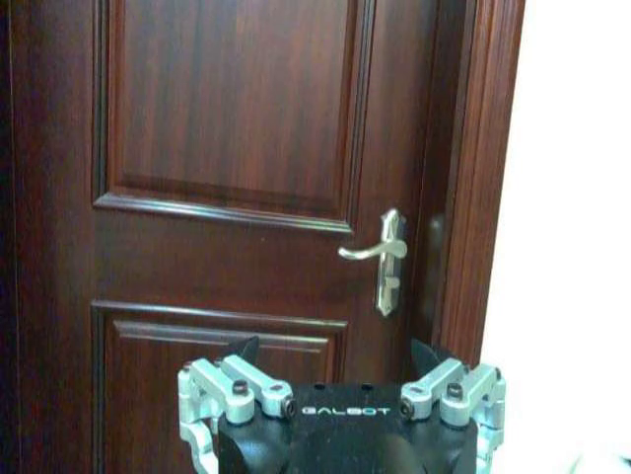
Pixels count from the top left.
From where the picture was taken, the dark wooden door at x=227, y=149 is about 21 in away.
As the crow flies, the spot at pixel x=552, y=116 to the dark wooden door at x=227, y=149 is 20 in.
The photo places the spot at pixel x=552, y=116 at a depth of 19 in.
